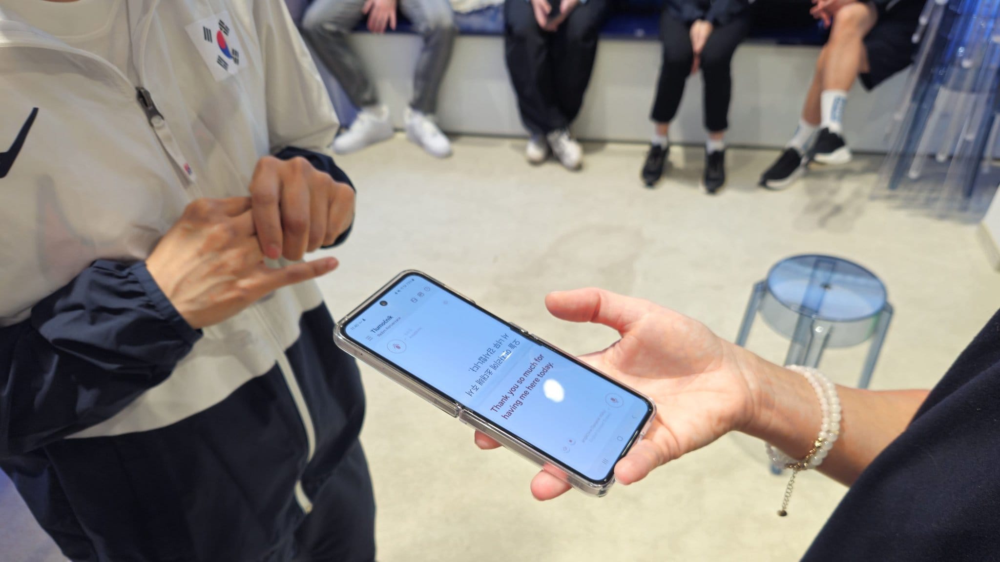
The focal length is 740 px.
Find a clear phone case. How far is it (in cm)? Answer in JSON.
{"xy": [466, 413], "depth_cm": 36.6}
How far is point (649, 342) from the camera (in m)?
0.383
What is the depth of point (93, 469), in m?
0.358
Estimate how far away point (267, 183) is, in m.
0.369
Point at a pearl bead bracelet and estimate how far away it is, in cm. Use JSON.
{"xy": [821, 439], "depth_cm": 38.2}
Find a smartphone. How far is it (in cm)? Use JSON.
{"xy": [499, 378], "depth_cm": 38.4}
